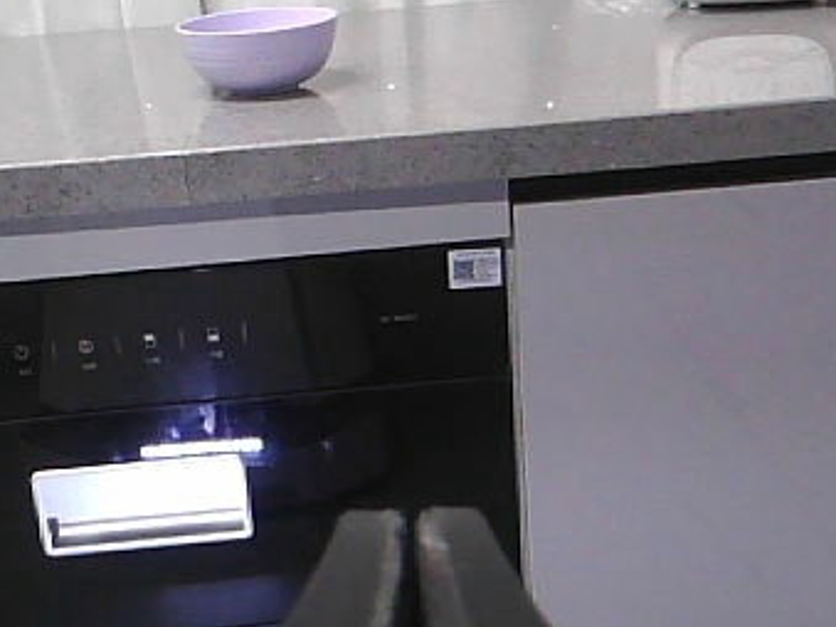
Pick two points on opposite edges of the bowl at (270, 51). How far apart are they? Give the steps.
Physical size ≈ 11.4 cm
Opposite edges: (186, 51), (329, 51)
Apparent size = 329 - 186 = 143 px
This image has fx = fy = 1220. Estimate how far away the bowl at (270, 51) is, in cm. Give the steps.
Depth = focal length · physical size / apparent size = 1220 · 11.4 / 143 = 97.3 cm
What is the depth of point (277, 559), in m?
0.986
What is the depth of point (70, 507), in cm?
96.0
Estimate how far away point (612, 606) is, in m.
1.014
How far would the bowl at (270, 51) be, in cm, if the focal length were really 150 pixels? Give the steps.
Depth = focal length · physical size / apparent size = 150 · 11.4 / 143 = 12.0 cm
